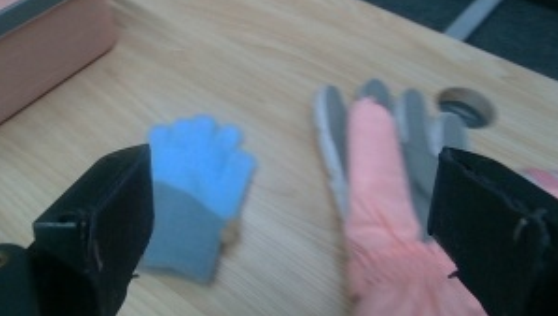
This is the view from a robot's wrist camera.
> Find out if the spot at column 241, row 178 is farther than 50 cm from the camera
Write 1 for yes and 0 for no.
0
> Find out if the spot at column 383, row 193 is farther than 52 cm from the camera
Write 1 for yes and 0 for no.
0
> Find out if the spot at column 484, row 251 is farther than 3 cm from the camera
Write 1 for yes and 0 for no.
1
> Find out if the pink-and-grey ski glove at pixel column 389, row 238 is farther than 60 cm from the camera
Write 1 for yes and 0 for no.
0
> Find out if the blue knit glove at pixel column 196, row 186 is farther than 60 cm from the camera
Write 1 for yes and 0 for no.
0
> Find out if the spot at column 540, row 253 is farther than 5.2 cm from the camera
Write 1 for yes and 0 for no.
1
